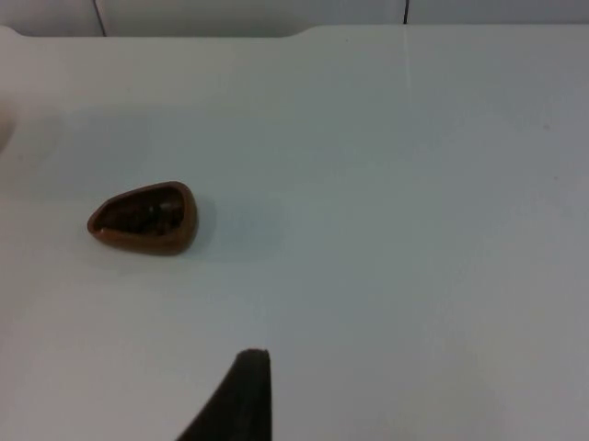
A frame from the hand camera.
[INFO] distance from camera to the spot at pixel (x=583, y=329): 0.433 m.
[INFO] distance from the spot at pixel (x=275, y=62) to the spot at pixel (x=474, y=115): 0.242 m.
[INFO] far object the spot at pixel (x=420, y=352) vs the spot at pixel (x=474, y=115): The spot at pixel (x=474, y=115).
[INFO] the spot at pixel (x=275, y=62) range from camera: 0.680 m.
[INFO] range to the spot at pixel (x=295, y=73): 0.664 m.
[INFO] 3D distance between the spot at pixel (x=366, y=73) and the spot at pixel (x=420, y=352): 0.363 m.
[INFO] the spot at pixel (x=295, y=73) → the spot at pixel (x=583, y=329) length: 0.414 m.
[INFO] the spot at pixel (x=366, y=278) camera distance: 0.470 m.
